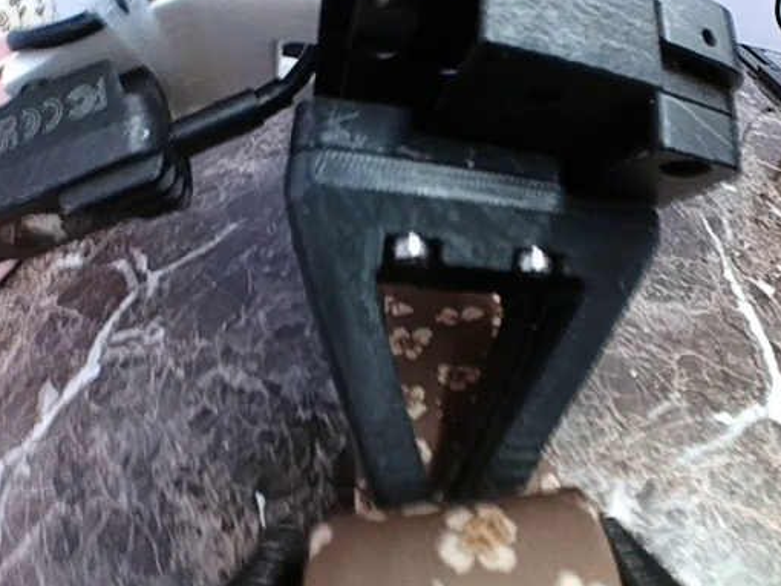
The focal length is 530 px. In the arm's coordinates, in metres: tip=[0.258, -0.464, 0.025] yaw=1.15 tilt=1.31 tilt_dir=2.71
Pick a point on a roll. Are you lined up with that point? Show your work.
Roll: pixel (458, 576)
Spot straight below the gripper: (448, 572)
Gap right in the image ≈ 0.000 m
Gap up in the image ≈ -0.017 m
Image right, in the arm's axes = (cos(yaw), sin(yaw)) = (cos(1.15), sin(1.15)) = (0.408, 0.913)
Image up, in the arm's axes = (-sin(yaw), cos(yaw)) = (-0.913, 0.408)
Move = gap right × image right + gap up × image up = 0.000 × (0.408, 0.913) + (-0.017) × (-0.913, 0.408) = (0.016, -0.007) m
Goal = tip + move = (0.258, -0.464) + (0.016, -0.007) = (0.274, -0.471) m
Length of the move = √(0.016² + (-0.007)²) = 0.017 m
Lined up (within 0.02 m)? 0.017 < 0.02, so yes
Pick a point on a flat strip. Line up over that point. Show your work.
Flat strip: pixel (432, 352)
Spot straight below the gripper: (448, 572)
Gap right in the image ≈ -0.004 m
Gap up in the image ≈ 0.057 m
Image right, in the arm's axes = (cos(yaw), sin(yaw)) = (cos(1.15), sin(1.15)) = (0.408, 0.913)
Image up, in the arm's axes = (-sin(yaw), cos(yaw)) = (-0.913, 0.408)
Move = gap right × image right + gap up × image up = -0.004 × (0.408, 0.913) + 0.057 × (-0.913, 0.408) = (-0.054, 0.020) m
Goal = tip + move = (0.258, -0.464) + (-0.054, 0.020) = (0.204, -0.444) m
Length of the move = √((-0.054)² + 0.020²) = 0.058 m
Lined up already (within 0.02 m)? 0.058 ≥ 0.02, so no
